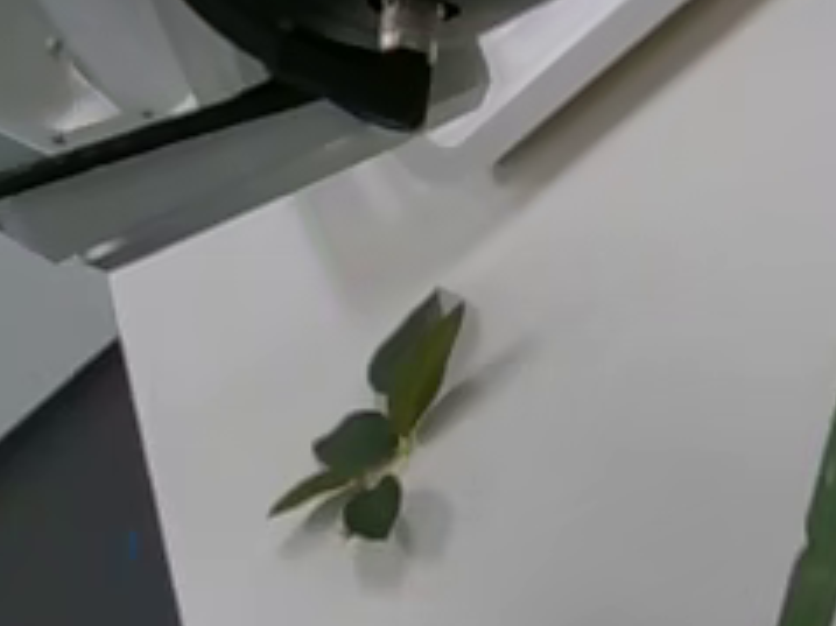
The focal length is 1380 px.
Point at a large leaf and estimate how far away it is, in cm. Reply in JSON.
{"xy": [414, 386], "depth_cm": 59.3}
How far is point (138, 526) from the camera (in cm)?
222.7
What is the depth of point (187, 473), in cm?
69.2
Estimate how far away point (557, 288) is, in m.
0.594
